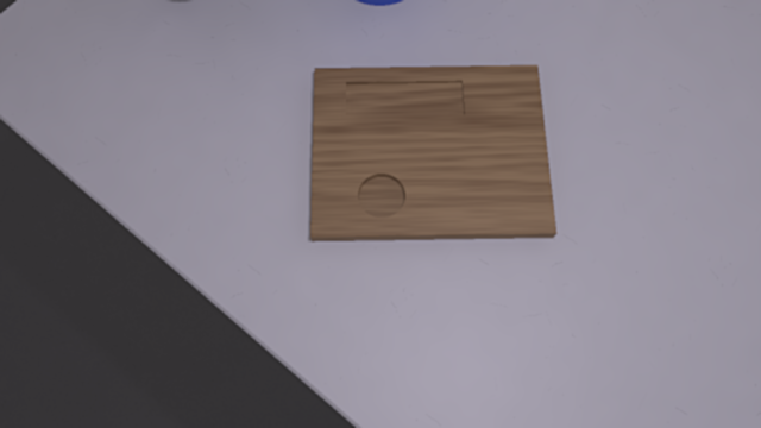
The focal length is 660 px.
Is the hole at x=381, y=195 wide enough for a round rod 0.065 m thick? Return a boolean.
false
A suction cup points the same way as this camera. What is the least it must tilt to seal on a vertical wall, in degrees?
about 70 deg
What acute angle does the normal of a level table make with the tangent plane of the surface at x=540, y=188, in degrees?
about 90 deg
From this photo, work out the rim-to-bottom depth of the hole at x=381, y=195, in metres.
about 0.006 m
